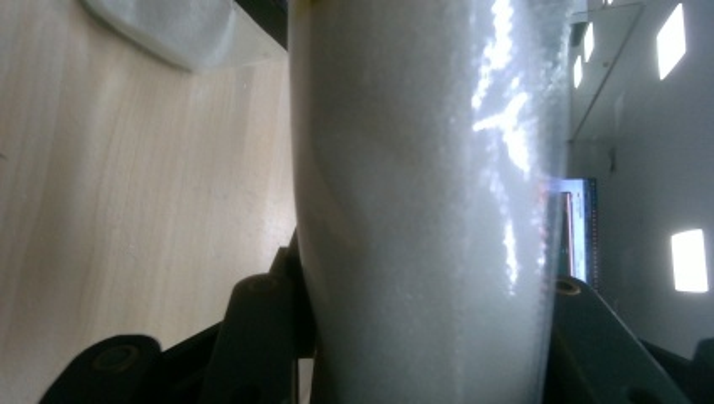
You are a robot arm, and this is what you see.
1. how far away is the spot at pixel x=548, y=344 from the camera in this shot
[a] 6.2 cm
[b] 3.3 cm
a
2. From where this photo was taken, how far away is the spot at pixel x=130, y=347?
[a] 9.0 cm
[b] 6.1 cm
b
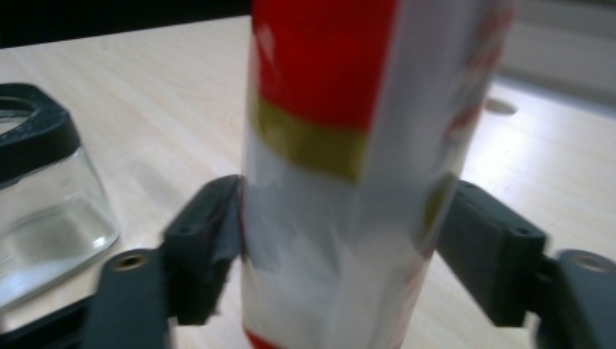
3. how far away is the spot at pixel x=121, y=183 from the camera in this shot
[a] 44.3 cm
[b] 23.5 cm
b
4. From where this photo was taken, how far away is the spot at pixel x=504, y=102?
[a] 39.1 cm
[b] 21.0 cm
a
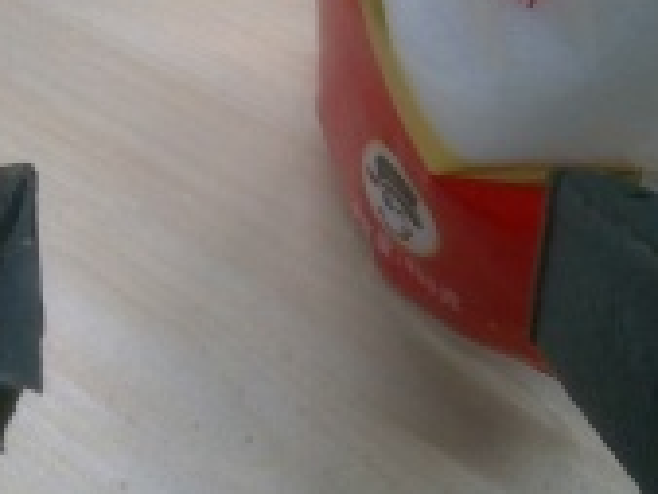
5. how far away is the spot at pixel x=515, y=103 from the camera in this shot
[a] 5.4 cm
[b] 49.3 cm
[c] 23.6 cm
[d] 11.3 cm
d
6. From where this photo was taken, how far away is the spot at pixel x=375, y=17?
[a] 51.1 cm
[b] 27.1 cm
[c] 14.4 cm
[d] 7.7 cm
c
